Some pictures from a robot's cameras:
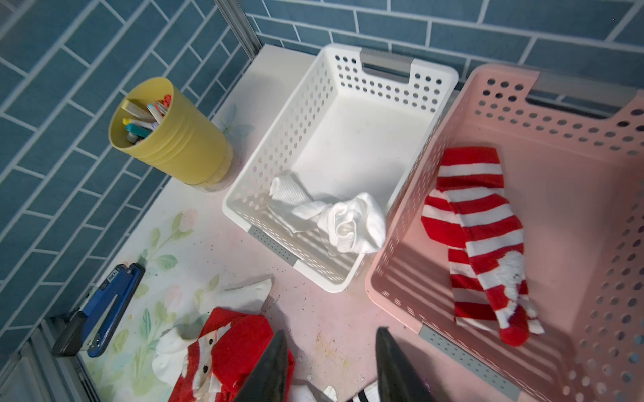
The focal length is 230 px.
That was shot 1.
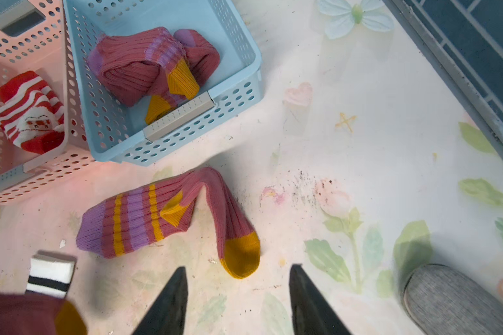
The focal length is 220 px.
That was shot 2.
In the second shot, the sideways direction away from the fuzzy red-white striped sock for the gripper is right.
